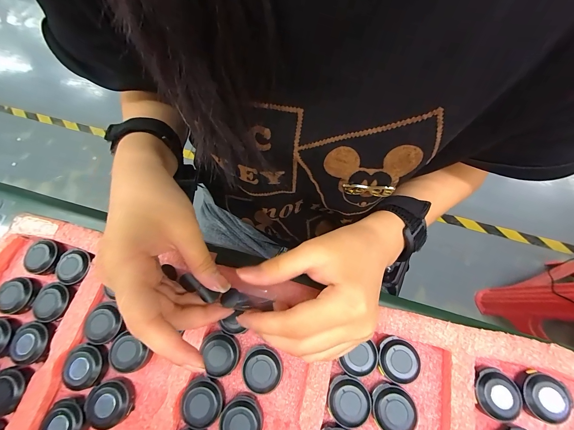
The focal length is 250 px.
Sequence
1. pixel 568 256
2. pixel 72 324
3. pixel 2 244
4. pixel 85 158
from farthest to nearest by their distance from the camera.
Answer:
pixel 85 158, pixel 568 256, pixel 2 244, pixel 72 324

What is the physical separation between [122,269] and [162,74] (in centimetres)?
10.5

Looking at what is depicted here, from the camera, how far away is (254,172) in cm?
19.5

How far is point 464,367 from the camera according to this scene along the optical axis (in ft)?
0.582

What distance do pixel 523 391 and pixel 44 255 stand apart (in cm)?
38.1

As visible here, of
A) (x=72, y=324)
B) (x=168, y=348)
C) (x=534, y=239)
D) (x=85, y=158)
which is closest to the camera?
(x=168, y=348)

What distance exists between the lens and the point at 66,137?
1.253 metres

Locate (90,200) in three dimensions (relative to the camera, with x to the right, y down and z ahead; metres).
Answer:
(-0.867, -0.065, 1.108)

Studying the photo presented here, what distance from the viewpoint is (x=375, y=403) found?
17.2 cm

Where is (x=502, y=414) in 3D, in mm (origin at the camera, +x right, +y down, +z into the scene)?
(142, 131, 165)

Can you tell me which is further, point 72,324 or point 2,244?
point 2,244

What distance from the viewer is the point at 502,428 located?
168 millimetres

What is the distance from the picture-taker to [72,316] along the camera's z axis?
19.8cm

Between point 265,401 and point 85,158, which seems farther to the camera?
point 85,158

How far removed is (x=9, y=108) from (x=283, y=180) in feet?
6.524

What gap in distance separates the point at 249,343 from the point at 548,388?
8.26 inches

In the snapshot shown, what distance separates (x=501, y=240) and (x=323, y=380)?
1269 mm

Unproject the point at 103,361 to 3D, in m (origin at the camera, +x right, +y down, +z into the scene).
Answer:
(-0.139, 0.111, 0.190)

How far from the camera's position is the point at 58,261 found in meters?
0.213

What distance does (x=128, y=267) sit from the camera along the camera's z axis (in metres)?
0.131

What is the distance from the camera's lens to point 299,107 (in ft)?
0.495

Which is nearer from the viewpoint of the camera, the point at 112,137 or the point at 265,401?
the point at 265,401

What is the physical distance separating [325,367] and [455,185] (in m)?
0.225
